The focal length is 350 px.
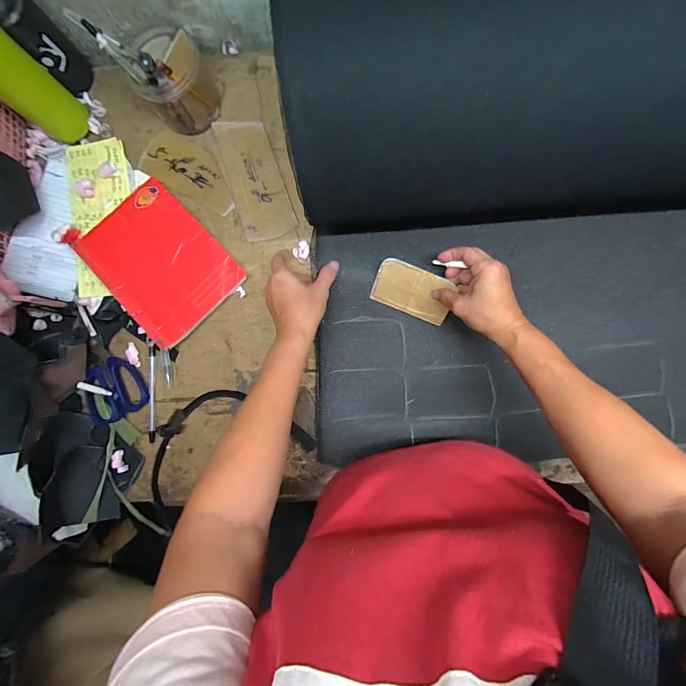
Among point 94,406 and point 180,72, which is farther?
point 94,406

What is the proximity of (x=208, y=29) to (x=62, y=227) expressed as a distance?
0.333 meters

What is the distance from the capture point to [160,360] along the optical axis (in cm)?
47.6

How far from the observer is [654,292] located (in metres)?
0.446

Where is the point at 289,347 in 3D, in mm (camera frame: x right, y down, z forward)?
(-55, 5, 359)

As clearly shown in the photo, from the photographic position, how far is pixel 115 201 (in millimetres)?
488

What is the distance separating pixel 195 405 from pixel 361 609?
35.6 cm

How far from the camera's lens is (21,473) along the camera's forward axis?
405 millimetres

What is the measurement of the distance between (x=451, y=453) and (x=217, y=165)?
0.475 meters

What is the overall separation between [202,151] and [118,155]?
0.115 metres

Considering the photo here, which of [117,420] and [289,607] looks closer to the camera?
[289,607]

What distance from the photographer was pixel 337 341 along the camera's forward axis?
0.465 metres

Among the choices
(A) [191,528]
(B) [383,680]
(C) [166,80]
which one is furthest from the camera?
(C) [166,80]

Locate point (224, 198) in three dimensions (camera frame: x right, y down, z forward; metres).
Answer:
(-0.163, -0.199, 0.481)

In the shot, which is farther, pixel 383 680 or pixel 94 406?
pixel 94 406

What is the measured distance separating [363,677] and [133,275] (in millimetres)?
481

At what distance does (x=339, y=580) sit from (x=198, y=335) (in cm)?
36.1

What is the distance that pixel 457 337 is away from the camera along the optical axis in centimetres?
46.3

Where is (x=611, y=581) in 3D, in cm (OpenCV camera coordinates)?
(13.3, 11.8, 17.3)

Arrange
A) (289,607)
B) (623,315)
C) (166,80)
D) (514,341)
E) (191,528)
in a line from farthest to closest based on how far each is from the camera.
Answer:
1. (623,315)
2. (166,80)
3. (514,341)
4. (191,528)
5. (289,607)

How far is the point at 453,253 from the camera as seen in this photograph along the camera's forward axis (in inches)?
16.09

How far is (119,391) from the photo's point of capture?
1.547 ft

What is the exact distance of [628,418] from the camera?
0.293 metres
